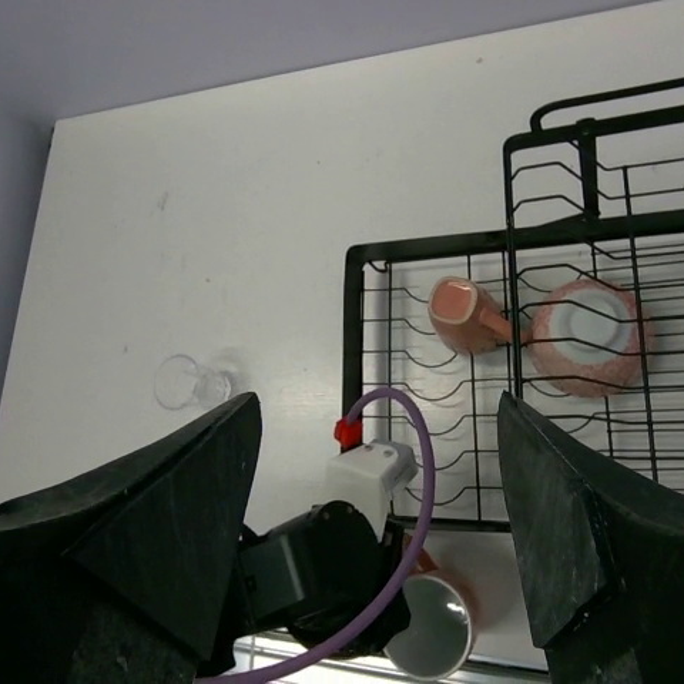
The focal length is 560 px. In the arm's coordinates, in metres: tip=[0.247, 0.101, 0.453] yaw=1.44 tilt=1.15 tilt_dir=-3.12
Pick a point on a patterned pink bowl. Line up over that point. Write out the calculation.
Patterned pink bowl: pixel (586, 348)
Where the gripper would land: (541, 462)
Gap right in the image ~ 0.051 m
Gap up in the image ~ 0.096 m
Image right, in the arm's axes = (cos(yaw), sin(yaw)) = (cos(1.44), sin(1.44)) = (0.130, 0.991)
Image up, in the arm's axes = (-sin(yaw), cos(yaw)) = (-0.991, 0.130)
Move = gap right * image right + gap up * image up = 0.051 * (0.130, 0.991) + 0.096 * (-0.991, 0.130) = (-0.089, 0.063) m
Goal = tip + move = (0.247, 0.101) + (-0.089, 0.063) = (0.158, 0.164) m
Distance to move = sqrt((-0.089)**2 + 0.063**2) = 0.109 m
Lined up before the move (within 0.02 m)? 0.109 >= 0.02, so no
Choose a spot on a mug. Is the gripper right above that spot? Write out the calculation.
Mug: pixel (465, 317)
Where the gripper would land: (541, 462)
Gap right in the image ~ -0.049 m
Gap up in the image ~ 0.124 m
Image right, in the arm's axes = (cos(yaw), sin(yaw)) = (cos(1.44), sin(1.44)) = (0.130, 0.991)
Image up, in the arm's axes = (-sin(yaw), cos(yaw)) = (-0.991, 0.130)
Move = gap right * image right + gap up * image up = -0.049 * (0.130, 0.991) + 0.124 * (-0.991, 0.130) = (-0.129, -0.032) m
Goal = tip + move = (0.247, 0.101) + (-0.129, -0.032) = (0.118, 0.069) m
Distance to move = sqrt((-0.129)**2 + (-0.032)**2) = 0.133 m
Lined up (within 0.02 m)? 0.133 >= 0.02, so no
